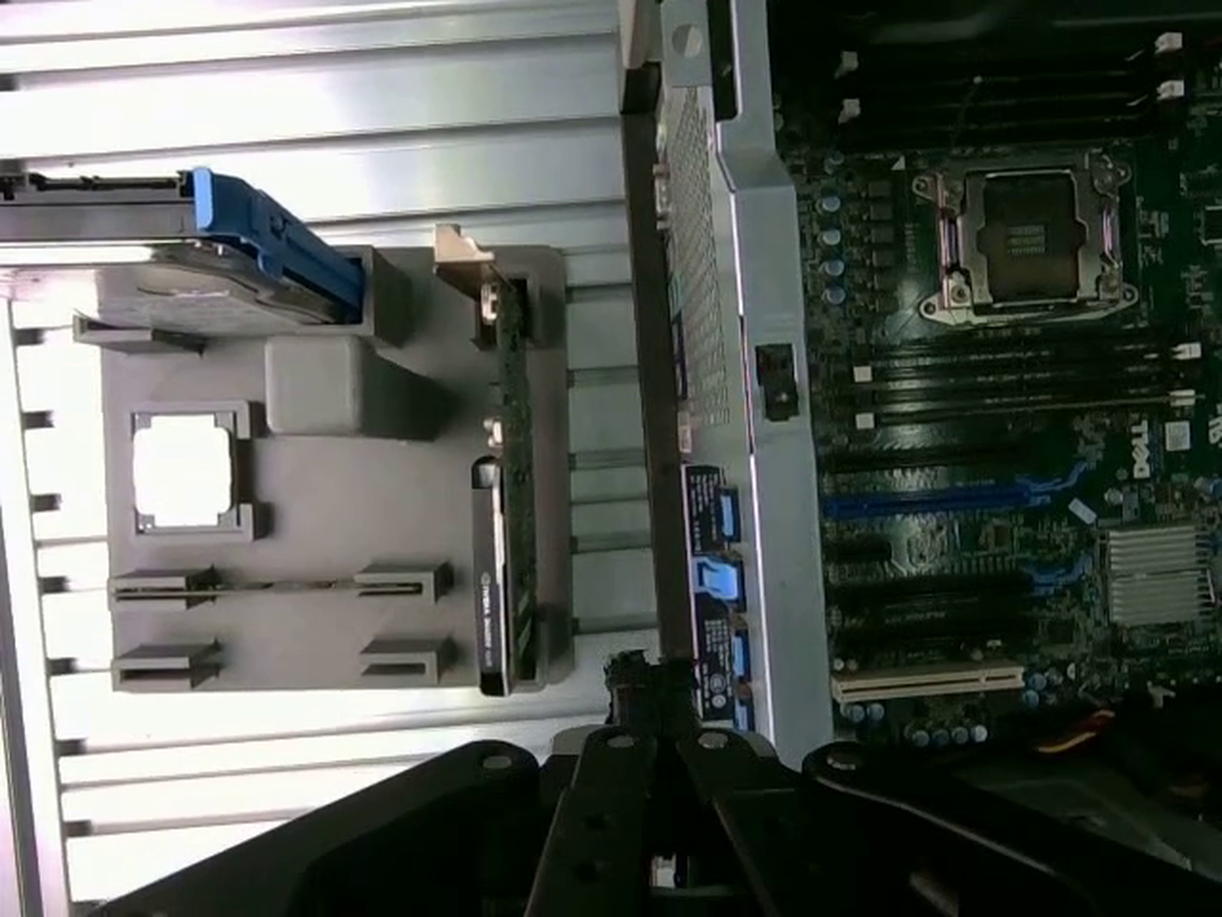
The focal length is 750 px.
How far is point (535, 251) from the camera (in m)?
0.353
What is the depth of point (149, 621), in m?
0.353
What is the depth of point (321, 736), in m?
0.364
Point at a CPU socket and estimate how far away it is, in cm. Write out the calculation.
Pixel: (1028, 228)
Edges: (938, 245), (1119, 234)
Apparent size = sqrt((1119 - 938)^2 + (245 - 234)^2) = 181 px
Actual size: about 8.4 cm
Depth = focal length * actual size / apparent size = 750 * 8.4 / 181 = 34.8 cm
